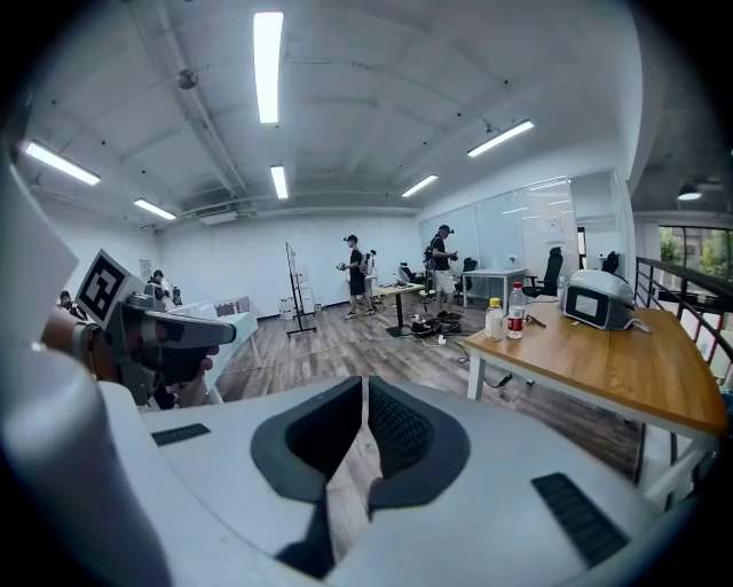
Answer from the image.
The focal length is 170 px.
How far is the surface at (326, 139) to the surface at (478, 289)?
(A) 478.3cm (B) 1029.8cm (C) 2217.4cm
(A)
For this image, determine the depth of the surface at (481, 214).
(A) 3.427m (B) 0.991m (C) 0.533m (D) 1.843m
(A)
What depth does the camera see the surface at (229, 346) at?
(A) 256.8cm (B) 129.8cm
(B)
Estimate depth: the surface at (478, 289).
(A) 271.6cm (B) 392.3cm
(B)
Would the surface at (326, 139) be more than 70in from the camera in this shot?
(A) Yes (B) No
(A)
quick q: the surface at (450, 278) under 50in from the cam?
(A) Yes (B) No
(B)
